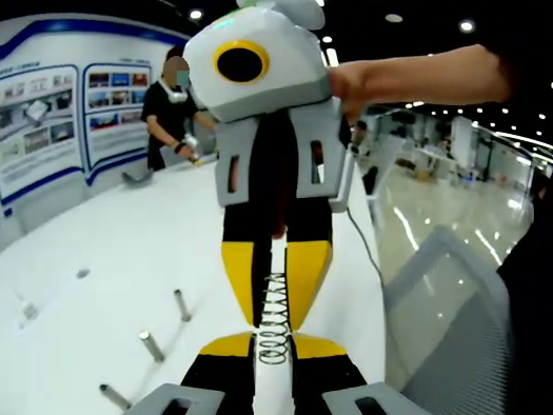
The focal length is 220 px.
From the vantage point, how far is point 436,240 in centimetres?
29.0

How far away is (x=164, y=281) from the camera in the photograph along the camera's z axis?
1.173ft

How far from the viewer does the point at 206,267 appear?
1.335 ft

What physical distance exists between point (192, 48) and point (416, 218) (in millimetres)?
3147

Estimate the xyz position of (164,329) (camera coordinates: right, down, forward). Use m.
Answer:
(-0.162, 0.174, 0.259)

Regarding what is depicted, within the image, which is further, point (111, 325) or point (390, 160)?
point (390, 160)

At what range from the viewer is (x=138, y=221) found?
58.1 centimetres

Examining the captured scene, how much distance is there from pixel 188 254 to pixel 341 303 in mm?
324

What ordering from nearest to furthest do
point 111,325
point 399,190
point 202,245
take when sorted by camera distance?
point 111,325
point 202,245
point 399,190

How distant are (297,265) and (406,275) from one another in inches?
12.79

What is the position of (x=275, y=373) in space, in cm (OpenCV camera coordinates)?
(0.1, 19.7, 21.3)

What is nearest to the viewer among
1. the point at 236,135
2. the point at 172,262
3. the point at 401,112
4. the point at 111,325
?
the point at 236,135

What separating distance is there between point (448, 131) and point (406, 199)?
343.4 centimetres

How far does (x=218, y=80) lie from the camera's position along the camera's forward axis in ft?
0.324

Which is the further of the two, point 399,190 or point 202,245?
point 399,190

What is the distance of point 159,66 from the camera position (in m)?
2.099

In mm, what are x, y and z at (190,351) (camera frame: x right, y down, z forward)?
(-113, 186, 232)

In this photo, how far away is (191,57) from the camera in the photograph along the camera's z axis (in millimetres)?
87

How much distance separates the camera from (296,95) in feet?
0.368

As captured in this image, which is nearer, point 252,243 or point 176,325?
point 252,243

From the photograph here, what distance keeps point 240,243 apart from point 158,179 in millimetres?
1109

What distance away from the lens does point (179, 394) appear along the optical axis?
4.4 cm

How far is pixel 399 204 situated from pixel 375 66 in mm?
3323
